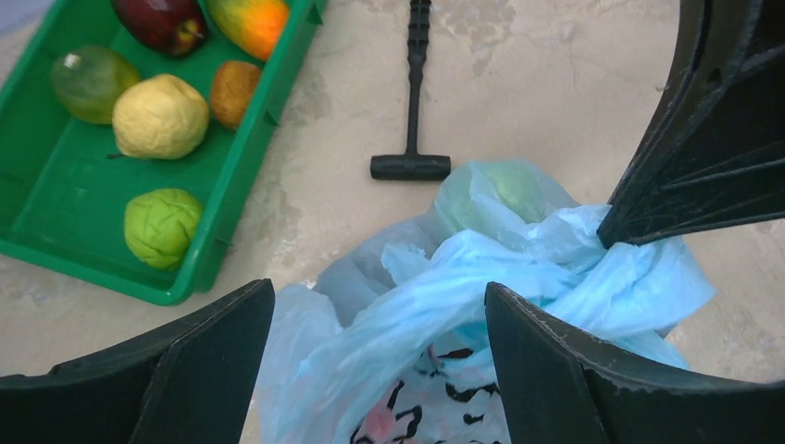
Would the green fruit at (165, 212) come within reach after the fingertips travel 30 centimeters straight toward it? -> Yep
the spot where the green tray at (69, 189) is: what camera-relative move (left/right, up/down, forward/back) gets the small brown-orange fruit at (235, 79) there? In centimeters, please. -> Left by 17.9 centimeters, down by 9.9 centimeters, forward by 2.9 centimeters
